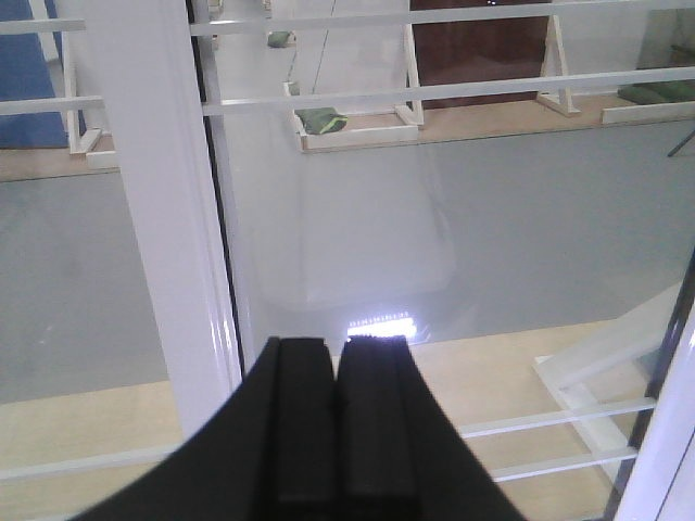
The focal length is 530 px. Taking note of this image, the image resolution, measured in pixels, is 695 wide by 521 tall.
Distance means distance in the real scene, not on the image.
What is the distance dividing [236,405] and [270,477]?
0.056 ft

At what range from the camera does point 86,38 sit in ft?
1.39

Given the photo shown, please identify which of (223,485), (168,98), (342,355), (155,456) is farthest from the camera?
(155,456)

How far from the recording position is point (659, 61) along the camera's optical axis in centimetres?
50.8

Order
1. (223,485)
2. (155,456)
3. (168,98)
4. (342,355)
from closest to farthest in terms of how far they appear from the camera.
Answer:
(223,485) → (342,355) → (168,98) → (155,456)

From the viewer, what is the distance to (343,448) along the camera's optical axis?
8.1 centimetres

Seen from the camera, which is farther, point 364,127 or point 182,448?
point 364,127

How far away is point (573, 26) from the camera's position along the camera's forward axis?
18.87 inches

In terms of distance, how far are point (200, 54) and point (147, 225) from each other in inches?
6.38

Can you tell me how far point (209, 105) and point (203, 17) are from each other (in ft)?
0.22

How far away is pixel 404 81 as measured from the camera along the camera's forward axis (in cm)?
47.6

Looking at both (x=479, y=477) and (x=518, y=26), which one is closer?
(x=479, y=477)

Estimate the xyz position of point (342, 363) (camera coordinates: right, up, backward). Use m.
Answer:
(0.001, -0.024, -0.103)

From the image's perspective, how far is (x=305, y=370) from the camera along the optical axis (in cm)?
10.3

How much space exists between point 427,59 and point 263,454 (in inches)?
17.39

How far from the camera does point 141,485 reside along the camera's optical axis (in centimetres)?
7.0

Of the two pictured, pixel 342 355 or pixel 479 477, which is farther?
pixel 342 355

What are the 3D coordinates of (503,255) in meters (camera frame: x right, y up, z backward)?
(0.186, -0.020, -0.611)

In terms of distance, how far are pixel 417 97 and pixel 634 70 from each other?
20.8 cm

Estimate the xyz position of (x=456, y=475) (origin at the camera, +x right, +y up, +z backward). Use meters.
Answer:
(0.016, -0.033, -0.075)

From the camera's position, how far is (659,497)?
874mm

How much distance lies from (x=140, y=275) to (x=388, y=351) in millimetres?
488

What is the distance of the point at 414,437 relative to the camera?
0.08 m
